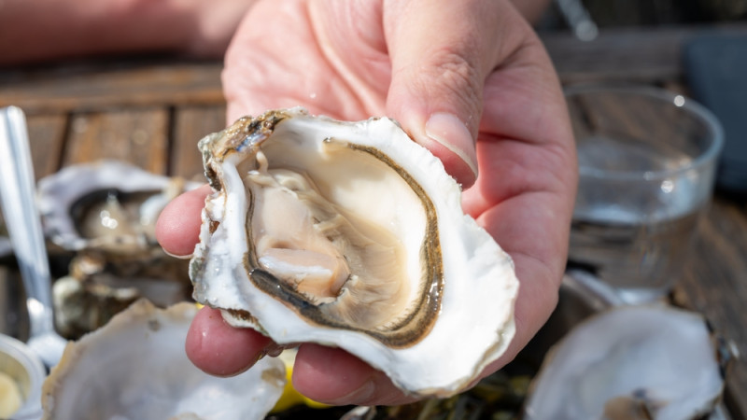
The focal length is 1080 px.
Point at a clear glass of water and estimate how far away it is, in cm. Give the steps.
Pixel: (639, 185)
Endpoints: (633, 302), (644, 88)
Apparent span = √((644 - 633)² + (302 - 88)²) = 214 px
True span ≈ 8.9 cm
Distance from the camera = focal length × true span / apparent span = 1080 × 8.9 / 214 = 44.9 cm
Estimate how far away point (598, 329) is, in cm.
37.8
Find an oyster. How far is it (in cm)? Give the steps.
Pixel: (352, 248)
Endpoints: (201, 147), (509, 341)
Apparent span = √((509 - 201)² + (341 - 147)²) = 364 px
True span ≈ 10.2 cm
Distance from the camera = focal length × true span / apparent span = 1080 × 10.2 / 364 = 30.3 cm
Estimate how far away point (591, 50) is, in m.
0.585
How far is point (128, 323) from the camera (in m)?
0.336
